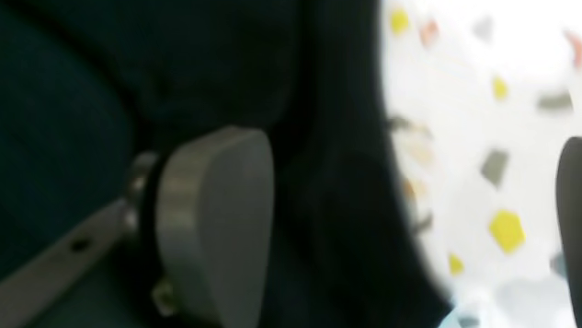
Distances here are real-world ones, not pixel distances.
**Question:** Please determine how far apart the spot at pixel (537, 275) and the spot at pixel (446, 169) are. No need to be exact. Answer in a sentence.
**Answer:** The actual distance between the spot at pixel (537, 275) and the spot at pixel (446, 169) is close to 4 cm.

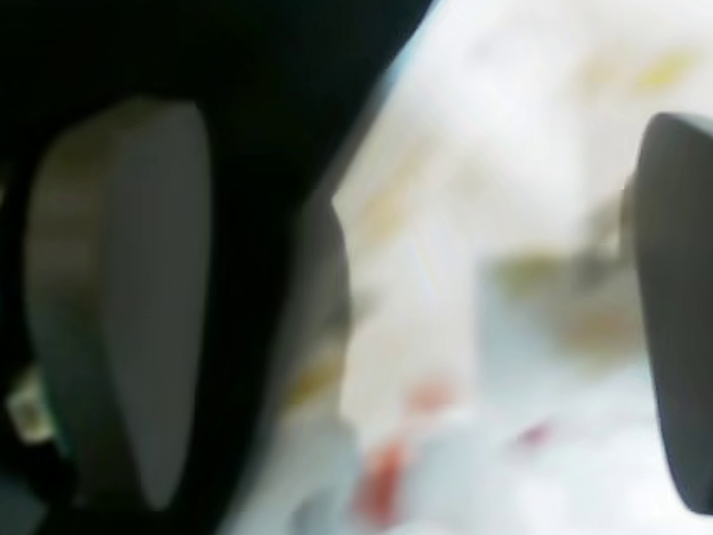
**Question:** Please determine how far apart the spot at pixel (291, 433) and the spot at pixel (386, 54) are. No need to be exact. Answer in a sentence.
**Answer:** The actual distance between the spot at pixel (291, 433) and the spot at pixel (386, 54) is close to 7 cm.

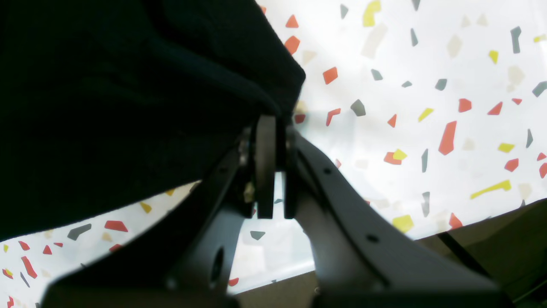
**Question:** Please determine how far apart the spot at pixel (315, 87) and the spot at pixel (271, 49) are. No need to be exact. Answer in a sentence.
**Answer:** The actual distance between the spot at pixel (315, 87) and the spot at pixel (271, 49) is close to 3 cm.

